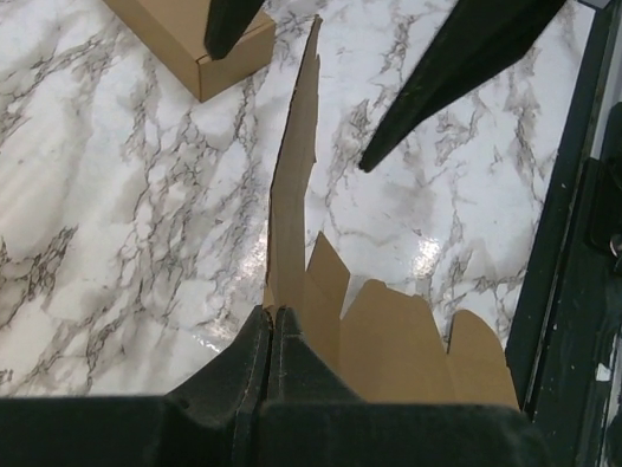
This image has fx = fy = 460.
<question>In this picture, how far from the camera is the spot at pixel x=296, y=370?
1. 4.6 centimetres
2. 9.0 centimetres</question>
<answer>2</answer>
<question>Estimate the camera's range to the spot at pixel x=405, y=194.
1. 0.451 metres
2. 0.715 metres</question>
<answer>1</answer>
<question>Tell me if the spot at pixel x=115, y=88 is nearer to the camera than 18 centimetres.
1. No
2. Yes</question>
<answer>1</answer>
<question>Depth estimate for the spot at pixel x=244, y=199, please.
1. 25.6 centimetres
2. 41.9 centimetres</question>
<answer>2</answer>
